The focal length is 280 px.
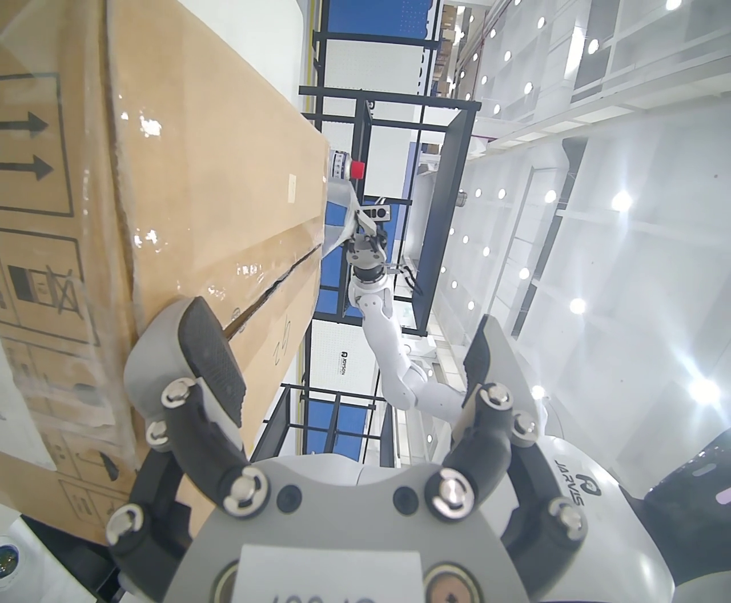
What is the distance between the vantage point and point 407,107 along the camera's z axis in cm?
254.4

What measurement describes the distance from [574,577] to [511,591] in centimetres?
42.6

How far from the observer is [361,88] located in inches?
99.49

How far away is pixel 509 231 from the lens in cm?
522.3

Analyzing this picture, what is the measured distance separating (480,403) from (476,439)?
0.036 feet

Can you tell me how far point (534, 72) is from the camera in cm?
431.3

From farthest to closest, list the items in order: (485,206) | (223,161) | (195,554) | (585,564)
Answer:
(485,206) → (585,564) → (223,161) → (195,554)

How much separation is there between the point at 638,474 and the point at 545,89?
5.80m

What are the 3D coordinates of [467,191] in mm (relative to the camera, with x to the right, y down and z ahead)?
(2746, -2670, 6272)

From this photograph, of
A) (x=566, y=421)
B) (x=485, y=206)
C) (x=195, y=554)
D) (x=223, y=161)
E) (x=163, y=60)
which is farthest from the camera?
(x=485, y=206)

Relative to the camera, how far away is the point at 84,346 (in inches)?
3.06

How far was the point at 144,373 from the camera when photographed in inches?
2.89

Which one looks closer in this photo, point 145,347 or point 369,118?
point 145,347

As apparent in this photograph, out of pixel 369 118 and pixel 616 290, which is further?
pixel 616 290

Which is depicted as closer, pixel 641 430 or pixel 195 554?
pixel 195 554

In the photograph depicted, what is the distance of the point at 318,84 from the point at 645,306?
4.69 metres

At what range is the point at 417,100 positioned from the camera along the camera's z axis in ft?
2.57

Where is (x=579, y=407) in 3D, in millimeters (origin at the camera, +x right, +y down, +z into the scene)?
(3540, 1554, 4021)

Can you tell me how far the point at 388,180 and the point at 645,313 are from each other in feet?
12.15

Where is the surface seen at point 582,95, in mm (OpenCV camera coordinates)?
(3335, -3018, 3567)

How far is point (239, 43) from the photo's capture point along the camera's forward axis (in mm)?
362

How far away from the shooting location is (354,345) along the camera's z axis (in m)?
3.54

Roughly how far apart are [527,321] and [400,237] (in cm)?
347.1
